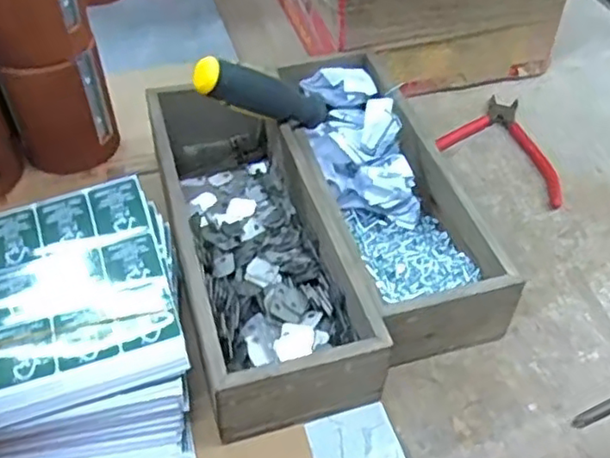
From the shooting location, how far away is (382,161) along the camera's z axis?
0.50m

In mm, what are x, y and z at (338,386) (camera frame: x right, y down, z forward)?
(18, 88, 358)

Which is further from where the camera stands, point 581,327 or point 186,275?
point 581,327

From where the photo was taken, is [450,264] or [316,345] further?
[450,264]

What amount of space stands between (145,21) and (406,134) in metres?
0.38

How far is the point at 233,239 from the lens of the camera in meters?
0.46

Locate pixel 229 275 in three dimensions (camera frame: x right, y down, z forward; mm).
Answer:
(-50, 31, 423)

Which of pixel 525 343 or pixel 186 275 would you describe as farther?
pixel 525 343

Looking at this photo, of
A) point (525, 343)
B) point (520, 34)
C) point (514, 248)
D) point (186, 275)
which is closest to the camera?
point (186, 275)

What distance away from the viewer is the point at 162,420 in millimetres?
358

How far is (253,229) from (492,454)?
8.77 inches

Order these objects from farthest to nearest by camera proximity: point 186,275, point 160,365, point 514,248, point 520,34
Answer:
point 520,34
point 514,248
point 186,275
point 160,365

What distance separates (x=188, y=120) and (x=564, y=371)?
0.37 metres

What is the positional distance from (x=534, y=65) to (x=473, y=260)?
30.0cm

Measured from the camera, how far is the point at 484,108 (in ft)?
2.05

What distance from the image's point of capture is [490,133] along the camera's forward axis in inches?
23.50

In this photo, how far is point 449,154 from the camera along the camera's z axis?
0.59 metres

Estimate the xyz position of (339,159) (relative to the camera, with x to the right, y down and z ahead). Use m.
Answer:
(0.027, -0.055, 0.511)

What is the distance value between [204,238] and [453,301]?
6.99 inches

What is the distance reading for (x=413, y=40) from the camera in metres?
0.60

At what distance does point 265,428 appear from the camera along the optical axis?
1.218 feet

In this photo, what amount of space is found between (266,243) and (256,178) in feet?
0.29

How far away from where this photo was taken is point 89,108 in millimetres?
518
